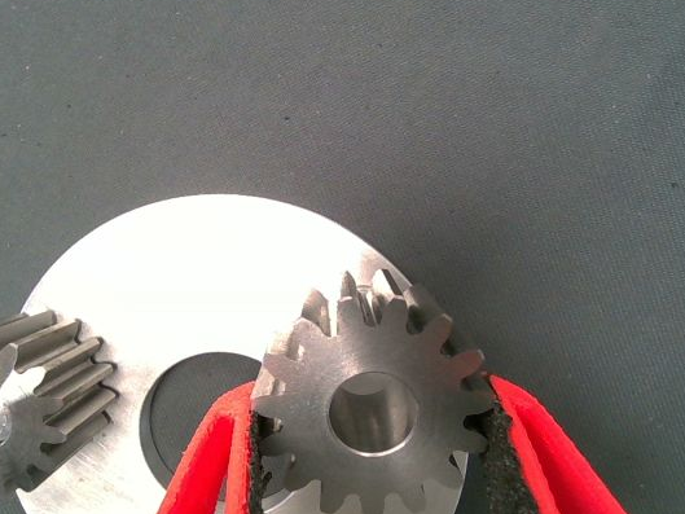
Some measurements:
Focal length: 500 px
1. How far from the camera would you say the silver disc at (192, 297) is? Measure in centimeters.
Approximately 13.7 centimetres.
2. Quick check: how far is the silver disc at (192, 297) from the surface at (367, 324)? Measure in centimeters.
Approximately 7.0 centimetres.
3. Find the distance between the surface at (367, 324) and the camera. Measure in centimeters.
Approximately 8.4 centimetres.
4. What depth would a depth sensor at the camera report for the surface at (561, 356)? Measure in centimeters.
Approximately 14.2 centimetres.
5. what is distance of the surface at (623, 4) to the camera
Measure in centimeters.
Approximately 13.4 centimetres.
